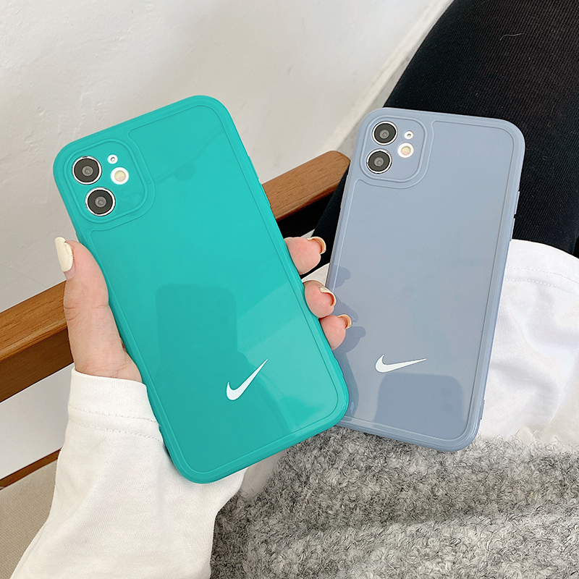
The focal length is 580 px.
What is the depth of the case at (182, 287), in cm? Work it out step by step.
Endpoints: (131, 119), (272, 455)
Real size ~ 15.6 cm
Size in pixels = sqrt((272 - 131)**2 + (455 - 119)**2) = 364 px
Distance = focal length * real size / size in pixels = 580 * 15.6 / 364 = 24.9 cm
